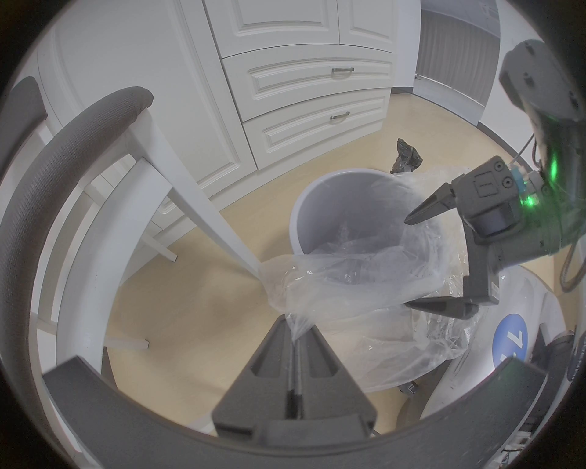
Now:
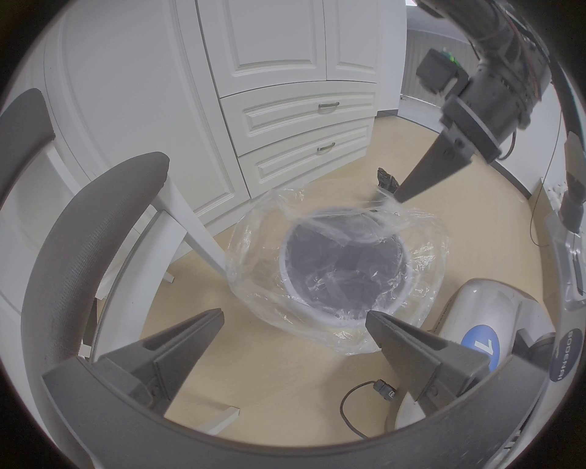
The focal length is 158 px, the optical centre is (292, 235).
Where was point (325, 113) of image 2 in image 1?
[339, 78]
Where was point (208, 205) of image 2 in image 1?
[212, 177]
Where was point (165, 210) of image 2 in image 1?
[144, 157]
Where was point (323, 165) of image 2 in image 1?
[337, 137]
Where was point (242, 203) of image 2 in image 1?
[249, 175]
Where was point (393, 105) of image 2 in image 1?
[408, 82]
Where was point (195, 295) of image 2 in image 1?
[199, 274]
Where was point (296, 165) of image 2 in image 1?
[307, 134]
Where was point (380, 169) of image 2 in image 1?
[400, 140]
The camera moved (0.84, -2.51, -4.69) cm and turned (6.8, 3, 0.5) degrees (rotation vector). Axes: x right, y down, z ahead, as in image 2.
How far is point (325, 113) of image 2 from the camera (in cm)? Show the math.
Match in image 1: (339, 78)
Lens distortion: too large to triangulate
Depth: about 52.1 cm
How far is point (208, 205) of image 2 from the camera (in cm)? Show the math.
Match in image 1: (212, 177)
Lens distortion: too large to triangulate
Depth: about 50.8 cm
